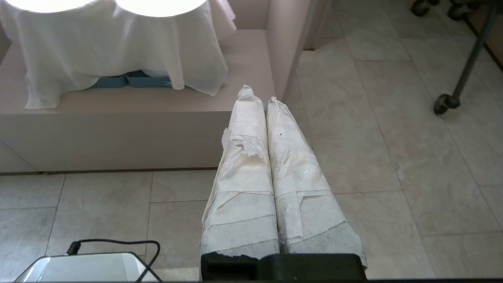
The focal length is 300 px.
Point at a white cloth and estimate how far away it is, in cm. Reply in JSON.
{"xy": [96, 28], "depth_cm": 70.8}
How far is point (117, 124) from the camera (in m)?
0.87
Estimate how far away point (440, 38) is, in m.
1.68
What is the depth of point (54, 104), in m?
0.82
